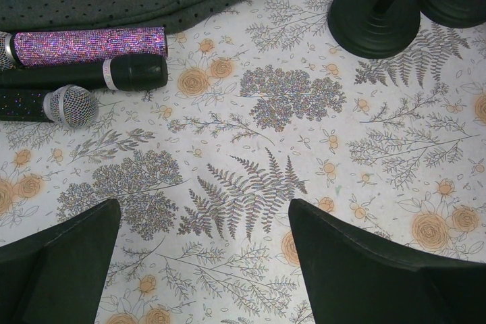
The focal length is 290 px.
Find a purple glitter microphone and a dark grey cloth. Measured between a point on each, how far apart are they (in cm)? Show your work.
Purple glitter microphone: at (5, 50), depth: about 34.8 cm
Dark grey cloth: at (17, 15), depth: about 36.7 cm
Offset in the image plane: about 5.3 cm
Depth offset = 36.7 - 34.8 = 1.9 cm
Straight-line distance = sqrt(offset in the image plane^2 + depth offset^2) = sqrt(5.3^2 + 1.9^2) = 5.6 cm
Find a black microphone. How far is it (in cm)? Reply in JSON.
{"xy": [132, 72], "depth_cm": 33.5}
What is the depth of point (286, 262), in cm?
32.0
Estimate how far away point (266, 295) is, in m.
0.31
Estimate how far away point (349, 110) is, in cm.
35.6
